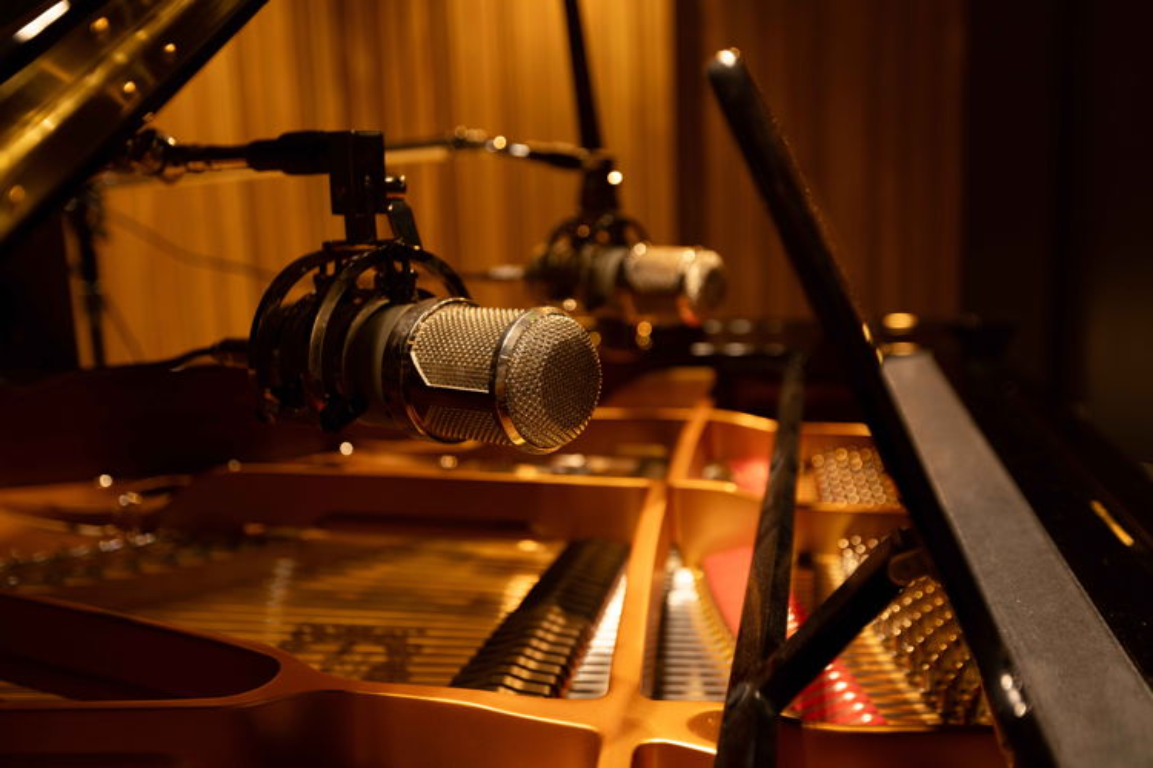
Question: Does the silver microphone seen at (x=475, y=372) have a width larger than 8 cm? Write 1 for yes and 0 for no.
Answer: 0

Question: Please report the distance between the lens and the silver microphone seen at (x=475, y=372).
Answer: About 56.5 cm.

